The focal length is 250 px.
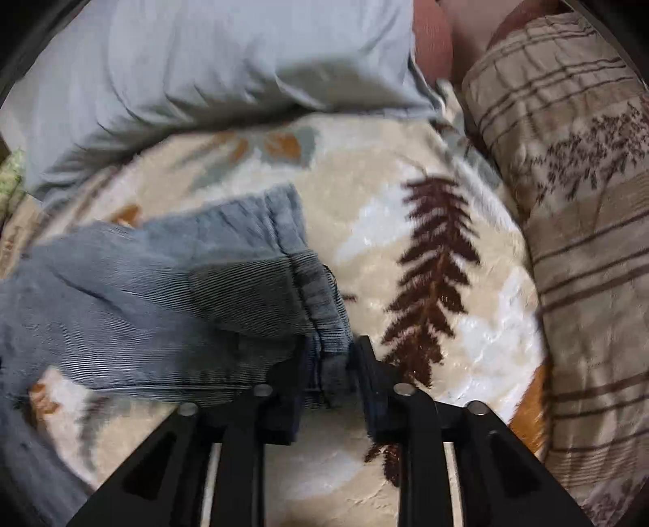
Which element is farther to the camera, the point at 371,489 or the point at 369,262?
the point at 369,262

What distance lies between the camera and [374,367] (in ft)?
0.303

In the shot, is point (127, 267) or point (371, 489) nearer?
point (371, 489)

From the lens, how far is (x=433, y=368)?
0.133m

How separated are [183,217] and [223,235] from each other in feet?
0.138

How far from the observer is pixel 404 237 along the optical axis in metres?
0.167

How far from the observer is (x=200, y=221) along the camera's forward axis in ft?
0.531

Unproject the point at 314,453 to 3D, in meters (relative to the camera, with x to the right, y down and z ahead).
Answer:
(-0.008, 0.096, 0.115)

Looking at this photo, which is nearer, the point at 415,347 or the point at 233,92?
the point at 415,347

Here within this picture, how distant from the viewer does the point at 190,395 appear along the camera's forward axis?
0.394 feet

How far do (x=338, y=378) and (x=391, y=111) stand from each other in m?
0.266

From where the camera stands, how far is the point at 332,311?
118 millimetres

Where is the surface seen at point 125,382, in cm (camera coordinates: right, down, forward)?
(-13.2, 6.7, 11.3)

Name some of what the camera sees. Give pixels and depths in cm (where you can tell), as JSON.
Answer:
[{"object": "striped brown blanket", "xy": [588, 242]}, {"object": "light grey pillow", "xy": [202, 60]}, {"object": "leg", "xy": [142, 300], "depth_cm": 12.4}]

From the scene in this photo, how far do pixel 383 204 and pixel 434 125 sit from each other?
14.2cm

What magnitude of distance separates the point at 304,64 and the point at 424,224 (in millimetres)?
169

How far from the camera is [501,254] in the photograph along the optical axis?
0.159 m

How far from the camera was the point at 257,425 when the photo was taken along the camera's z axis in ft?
0.209
